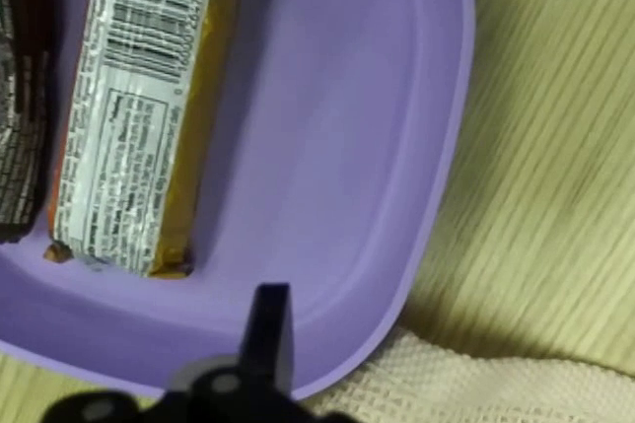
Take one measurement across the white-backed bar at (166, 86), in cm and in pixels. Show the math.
Physical size ≈ 4.2 cm
Edges: (76, 70), (216, 95)
Size in the image = √((216 - 76)² + (95 - 70)²) = 142 px
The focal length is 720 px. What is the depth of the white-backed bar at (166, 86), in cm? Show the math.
Depth = focal length · physical size / size in the image = 720 · 4.2 / 142 = 21.3 cm
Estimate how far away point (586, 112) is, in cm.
23.3
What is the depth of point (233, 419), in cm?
10.3
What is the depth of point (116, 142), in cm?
21.9
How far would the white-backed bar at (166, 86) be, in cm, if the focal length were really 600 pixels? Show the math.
Depth = focal length · physical size / size in the image = 600 · 4.2 / 142 = 17.7 cm
